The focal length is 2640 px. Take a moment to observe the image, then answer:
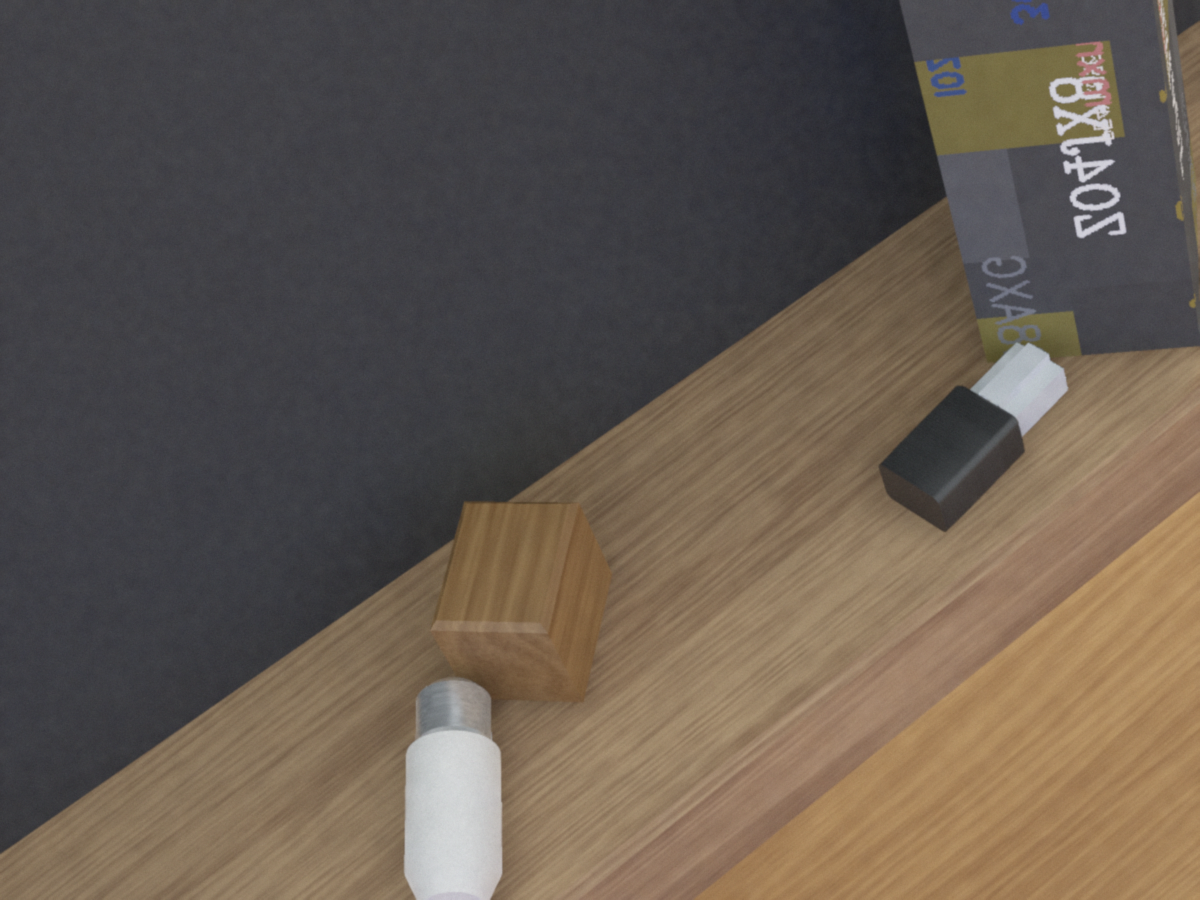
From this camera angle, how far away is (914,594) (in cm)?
49.1

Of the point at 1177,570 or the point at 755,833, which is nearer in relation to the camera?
the point at 755,833

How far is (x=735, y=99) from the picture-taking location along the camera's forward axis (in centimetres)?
49.6

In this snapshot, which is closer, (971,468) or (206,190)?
(206,190)

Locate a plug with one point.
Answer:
[972, 437]

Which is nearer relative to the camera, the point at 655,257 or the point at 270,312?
the point at 270,312

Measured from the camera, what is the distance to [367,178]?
0.458 meters

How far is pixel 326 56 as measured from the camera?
437 millimetres

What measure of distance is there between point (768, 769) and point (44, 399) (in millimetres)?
148

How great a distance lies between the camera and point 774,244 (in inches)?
20.75

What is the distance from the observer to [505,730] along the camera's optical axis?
497 mm

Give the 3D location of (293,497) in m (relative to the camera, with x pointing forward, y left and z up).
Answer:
(0.496, 0.058, -0.009)

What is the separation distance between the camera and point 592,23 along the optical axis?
0.465 metres

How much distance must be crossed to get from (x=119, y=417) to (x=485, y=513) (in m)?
0.073

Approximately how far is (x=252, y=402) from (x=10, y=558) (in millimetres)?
51

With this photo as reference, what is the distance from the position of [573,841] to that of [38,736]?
0.104 m

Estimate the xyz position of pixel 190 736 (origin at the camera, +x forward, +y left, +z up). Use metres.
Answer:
(0.516, 0.080, -0.056)

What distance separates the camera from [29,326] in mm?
437
